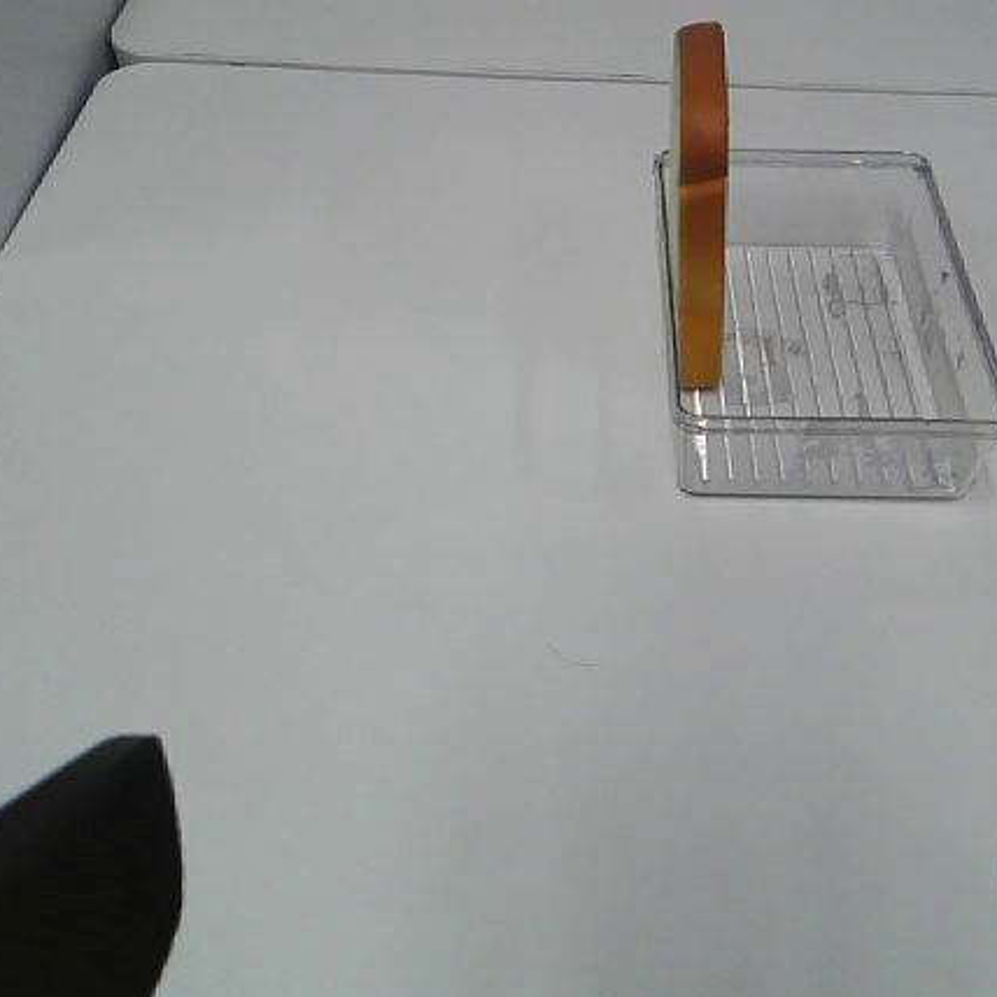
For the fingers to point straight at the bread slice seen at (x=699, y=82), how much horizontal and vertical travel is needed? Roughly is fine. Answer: 5 cm to the right, then 7 cm up.
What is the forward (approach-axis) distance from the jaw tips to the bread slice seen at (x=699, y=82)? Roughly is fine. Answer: About 38 cm.
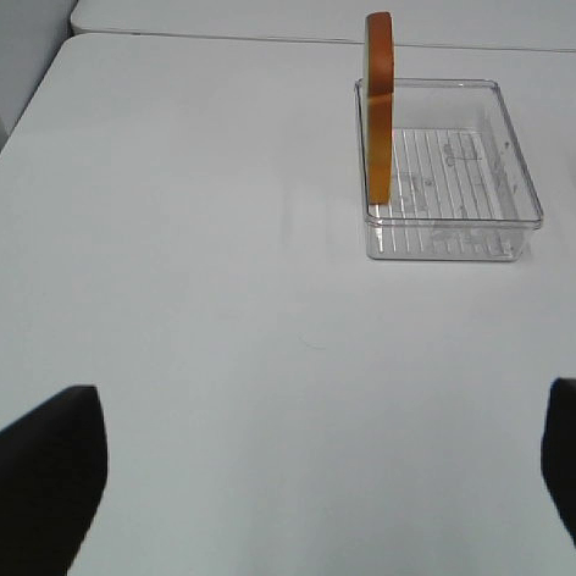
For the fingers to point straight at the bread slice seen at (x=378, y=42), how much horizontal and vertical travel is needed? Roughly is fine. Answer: 5 cm to the right, then 7 cm up.
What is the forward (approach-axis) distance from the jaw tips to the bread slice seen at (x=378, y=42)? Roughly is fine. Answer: About 38 cm.
